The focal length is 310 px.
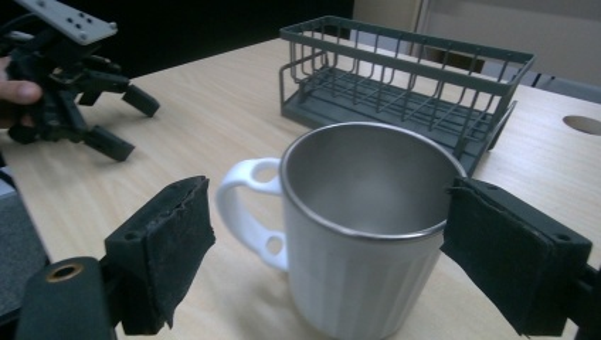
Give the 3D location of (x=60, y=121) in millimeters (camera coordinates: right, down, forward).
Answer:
(-217, -45, 277)

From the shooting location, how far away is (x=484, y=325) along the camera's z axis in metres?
0.191

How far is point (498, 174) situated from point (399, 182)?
0.597 feet

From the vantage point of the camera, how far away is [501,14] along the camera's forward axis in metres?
1.377

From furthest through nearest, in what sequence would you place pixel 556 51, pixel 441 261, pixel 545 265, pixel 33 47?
1. pixel 556 51
2. pixel 33 47
3. pixel 441 261
4. pixel 545 265

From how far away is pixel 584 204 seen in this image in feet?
0.898

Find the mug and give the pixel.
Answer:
(364, 228)

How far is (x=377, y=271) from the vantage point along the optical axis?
0.131 m

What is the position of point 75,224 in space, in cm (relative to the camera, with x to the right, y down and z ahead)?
(-18.3, 4.4, 25.0)

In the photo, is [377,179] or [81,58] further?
[81,58]

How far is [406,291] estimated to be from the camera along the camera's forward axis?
147 mm

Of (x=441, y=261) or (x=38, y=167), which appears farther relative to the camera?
(x=38, y=167)

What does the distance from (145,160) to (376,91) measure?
27.3 cm

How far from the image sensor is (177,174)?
0.305 meters

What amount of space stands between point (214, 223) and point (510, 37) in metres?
1.671

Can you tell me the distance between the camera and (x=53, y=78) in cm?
28.7

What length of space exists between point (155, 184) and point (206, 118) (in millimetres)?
128

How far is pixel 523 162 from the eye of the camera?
322 millimetres
